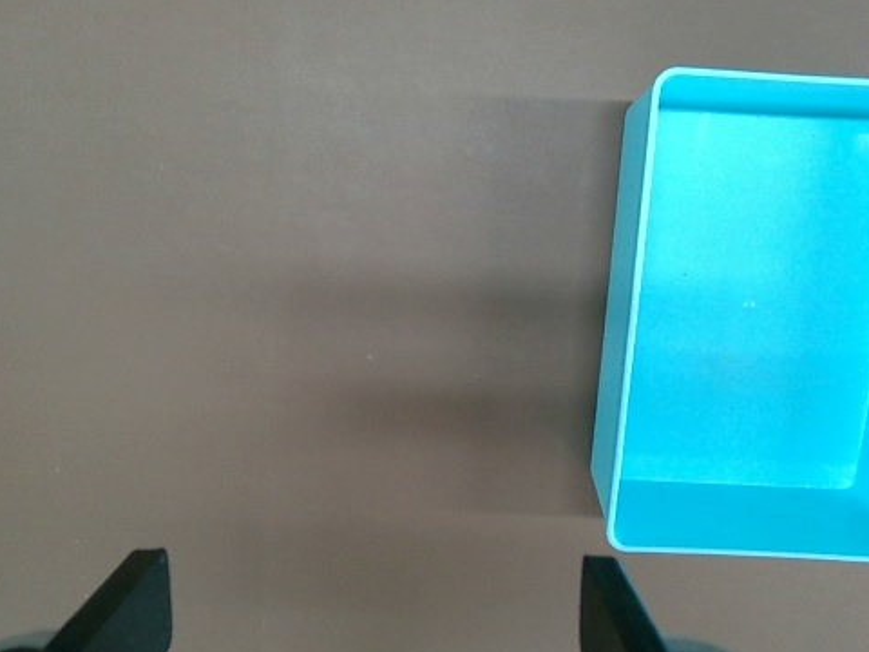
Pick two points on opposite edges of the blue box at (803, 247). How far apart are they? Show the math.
Physical span ≈ 31.8 cm
Edge pixels: (787, 554), (813, 77)
Apparent span = √((813 - 787)² + (554 - 77)²) = 478 px
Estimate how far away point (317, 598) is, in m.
0.603
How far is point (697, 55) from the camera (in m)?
0.515
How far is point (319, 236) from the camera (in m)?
0.544
